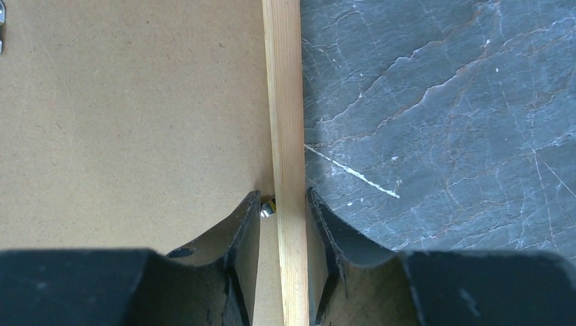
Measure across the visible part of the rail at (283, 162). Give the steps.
Actual size ≈ 1.6 cm
Edge pixels: (273, 163), (304, 162)
Size in pixels = √((304 − 273)² + (163 − 162)²) = 31 px
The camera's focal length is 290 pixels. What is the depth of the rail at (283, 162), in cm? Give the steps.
Depth = focal length × actual size ÷ size in pixels = 290 × 1.6 ÷ 31 = 15.0 cm
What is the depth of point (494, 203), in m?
0.168
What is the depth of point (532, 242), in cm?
17.7
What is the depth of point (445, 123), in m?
0.152
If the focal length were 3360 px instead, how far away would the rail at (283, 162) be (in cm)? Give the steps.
Depth = focal length × actual size ÷ size in pixels = 3360 × 1.6 ÷ 31 = 173.4 cm
